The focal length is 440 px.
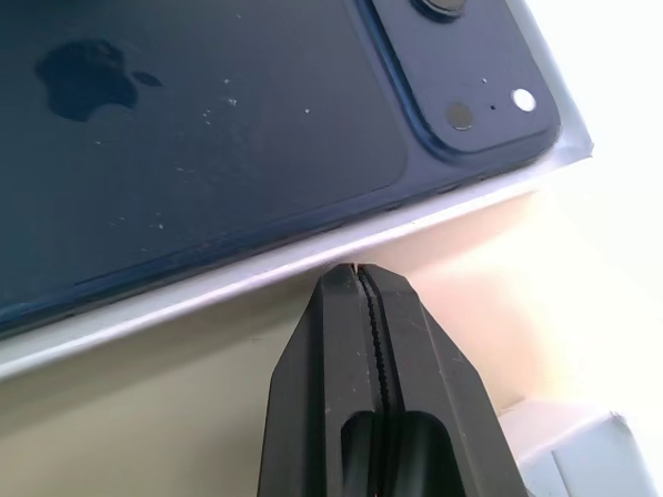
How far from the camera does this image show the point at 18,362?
0.068 metres

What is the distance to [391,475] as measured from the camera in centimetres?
6.2

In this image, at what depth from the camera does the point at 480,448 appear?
5.7 centimetres

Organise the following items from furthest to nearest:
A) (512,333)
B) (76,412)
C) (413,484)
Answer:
(512,333), (76,412), (413,484)

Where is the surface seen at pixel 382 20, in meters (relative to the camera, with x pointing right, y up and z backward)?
(0.011, 0.051, -0.099)

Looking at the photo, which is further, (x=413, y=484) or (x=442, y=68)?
(x=442, y=68)

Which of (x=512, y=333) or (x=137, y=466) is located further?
(x=512, y=333)

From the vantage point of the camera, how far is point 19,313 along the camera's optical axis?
0.069 meters

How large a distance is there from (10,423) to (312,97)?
88 millimetres

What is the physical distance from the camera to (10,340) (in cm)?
6.9

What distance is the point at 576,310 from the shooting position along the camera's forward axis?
0.415 ft

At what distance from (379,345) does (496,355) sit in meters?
0.061

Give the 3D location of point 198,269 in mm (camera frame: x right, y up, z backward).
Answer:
(-24, -4, -77)

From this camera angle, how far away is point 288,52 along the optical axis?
0.092m

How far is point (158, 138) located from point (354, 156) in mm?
38

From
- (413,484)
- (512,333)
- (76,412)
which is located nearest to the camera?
(413,484)

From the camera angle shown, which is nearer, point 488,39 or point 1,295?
point 1,295

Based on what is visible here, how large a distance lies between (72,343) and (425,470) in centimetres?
5.9

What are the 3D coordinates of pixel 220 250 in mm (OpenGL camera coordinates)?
(-20, 0, -78)

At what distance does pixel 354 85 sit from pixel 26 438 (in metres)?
0.097

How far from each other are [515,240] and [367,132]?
0.061 metres

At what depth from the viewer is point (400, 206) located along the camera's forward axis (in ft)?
0.305

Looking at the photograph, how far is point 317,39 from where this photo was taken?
9.6 cm
